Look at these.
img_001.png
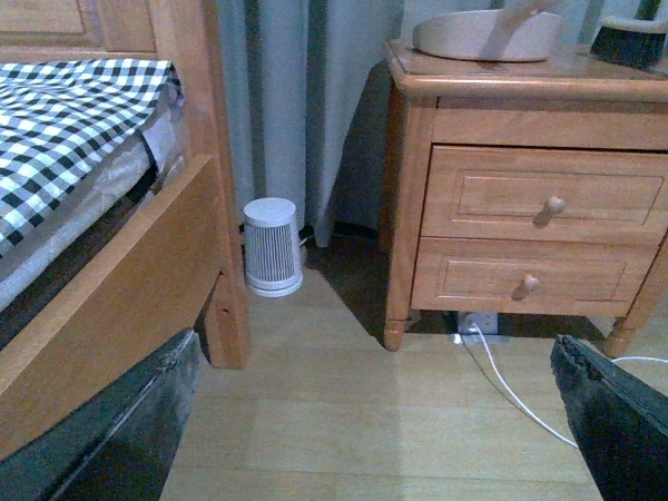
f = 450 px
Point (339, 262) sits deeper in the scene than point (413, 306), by 323 mm.
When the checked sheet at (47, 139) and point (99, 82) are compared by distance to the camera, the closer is the checked sheet at (47, 139).
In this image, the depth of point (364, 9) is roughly 853 mm.
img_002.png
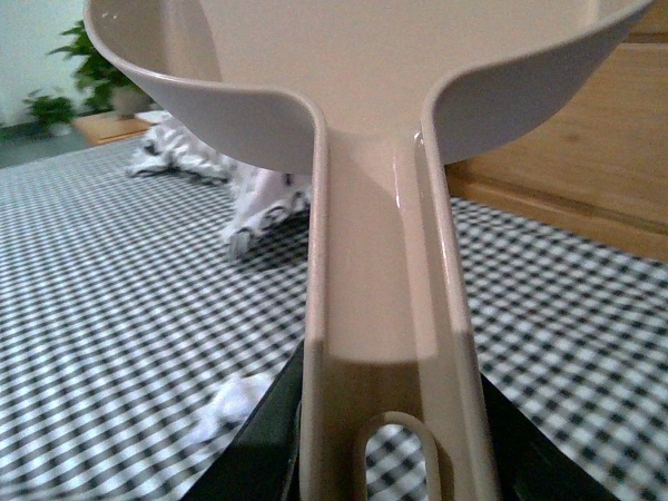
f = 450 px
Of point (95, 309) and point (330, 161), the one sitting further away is point (95, 309).
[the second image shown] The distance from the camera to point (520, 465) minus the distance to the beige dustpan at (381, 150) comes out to -59 mm.
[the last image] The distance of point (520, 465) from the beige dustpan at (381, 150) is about 85 mm.
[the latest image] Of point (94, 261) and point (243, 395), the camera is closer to point (243, 395).
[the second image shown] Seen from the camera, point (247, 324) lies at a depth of 541 mm.
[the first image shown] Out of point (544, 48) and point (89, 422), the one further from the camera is point (544, 48).
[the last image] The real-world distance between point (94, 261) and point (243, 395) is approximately 436 mm.
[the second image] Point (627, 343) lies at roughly 438 mm from the camera.
